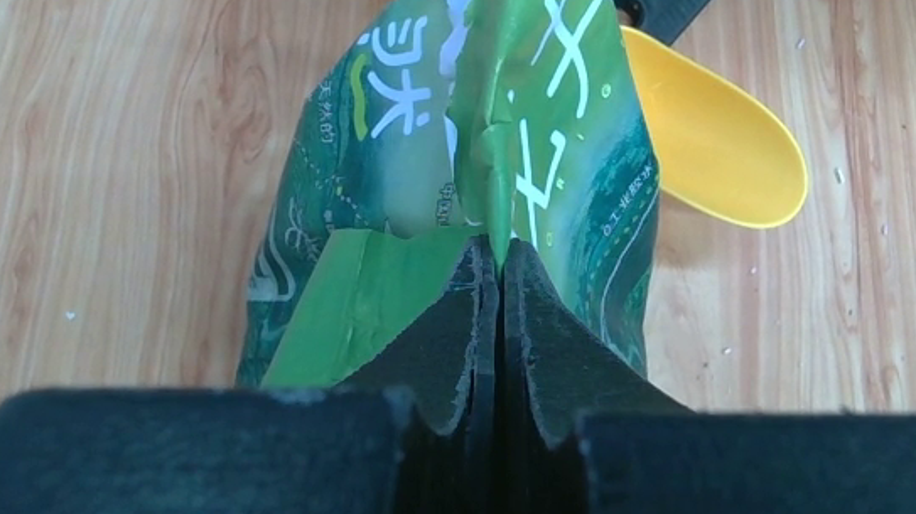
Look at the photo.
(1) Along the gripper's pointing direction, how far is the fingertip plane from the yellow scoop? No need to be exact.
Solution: Approximately 0.12 meters.
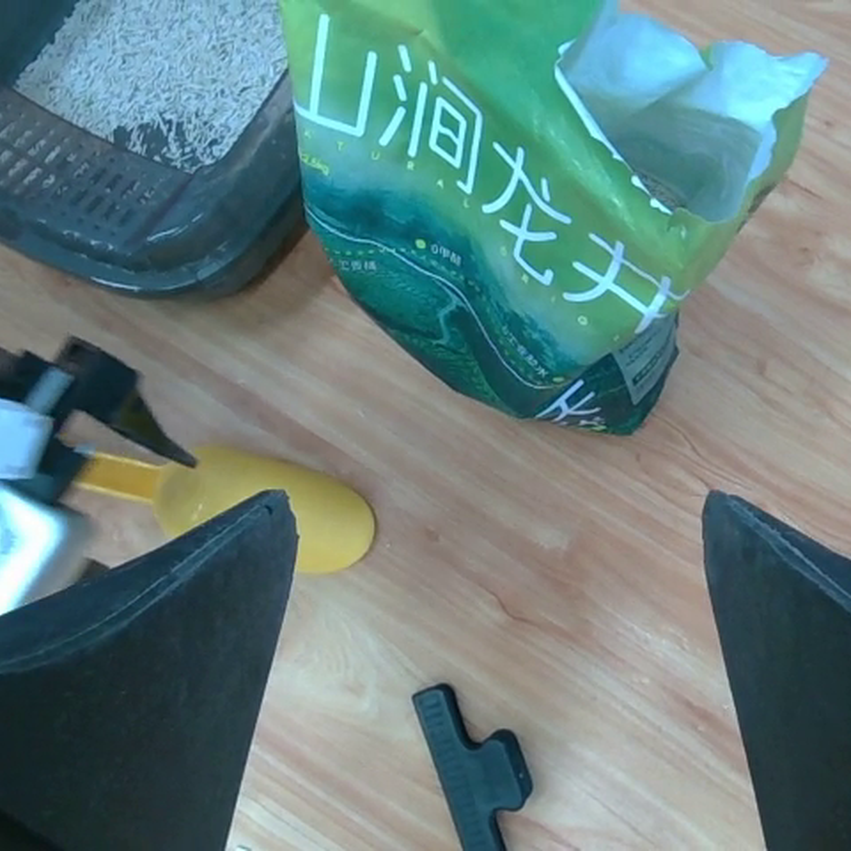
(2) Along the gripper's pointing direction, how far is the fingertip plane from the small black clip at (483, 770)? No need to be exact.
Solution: Approximately 0.03 meters.
